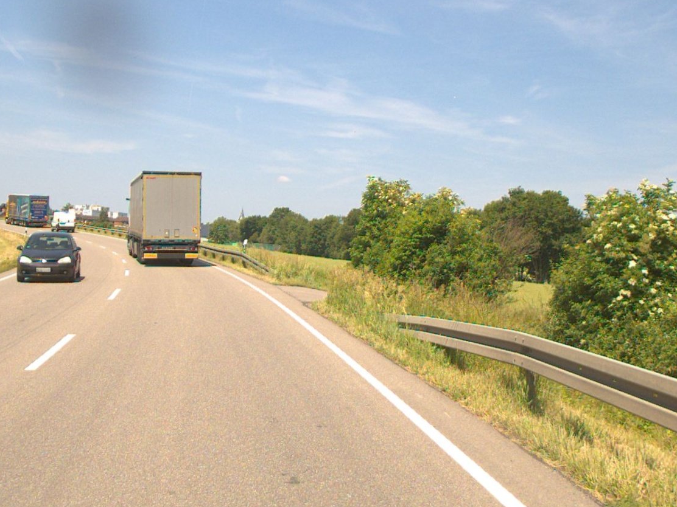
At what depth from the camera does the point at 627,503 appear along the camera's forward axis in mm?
5783

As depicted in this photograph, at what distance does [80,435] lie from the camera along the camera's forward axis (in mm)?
7428

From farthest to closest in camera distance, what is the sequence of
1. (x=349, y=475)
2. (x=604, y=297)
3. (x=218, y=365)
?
(x=604, y=297), (x=218, y=365), (x=349, y=475)

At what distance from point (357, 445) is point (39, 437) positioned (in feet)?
7.88

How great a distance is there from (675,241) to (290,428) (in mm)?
13750

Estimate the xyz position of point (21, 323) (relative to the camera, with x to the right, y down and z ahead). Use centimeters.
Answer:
(-546, 115, 1661)

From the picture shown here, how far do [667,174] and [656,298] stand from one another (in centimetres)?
225

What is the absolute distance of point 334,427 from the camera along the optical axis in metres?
8.00

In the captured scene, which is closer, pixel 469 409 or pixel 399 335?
pixel 469 409

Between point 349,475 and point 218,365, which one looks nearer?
point 349,475

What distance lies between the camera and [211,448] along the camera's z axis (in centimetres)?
712

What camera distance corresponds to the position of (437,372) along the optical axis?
10.8 m

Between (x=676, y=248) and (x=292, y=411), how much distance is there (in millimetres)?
12966

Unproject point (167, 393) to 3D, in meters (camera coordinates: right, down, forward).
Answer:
(-1.66, 1.30, 9.50)

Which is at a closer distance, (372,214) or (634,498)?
(634,498)

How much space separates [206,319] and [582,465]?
1174 cm

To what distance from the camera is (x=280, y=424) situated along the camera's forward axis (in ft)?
26.4

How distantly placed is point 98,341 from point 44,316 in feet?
14.7

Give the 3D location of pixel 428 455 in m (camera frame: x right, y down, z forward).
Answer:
(0.64, 1.37, 7.08)

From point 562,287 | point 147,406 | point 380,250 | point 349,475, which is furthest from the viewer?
point 380,250

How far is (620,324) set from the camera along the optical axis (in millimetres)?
18875

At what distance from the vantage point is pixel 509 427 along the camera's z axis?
824 cm

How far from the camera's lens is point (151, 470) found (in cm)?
648
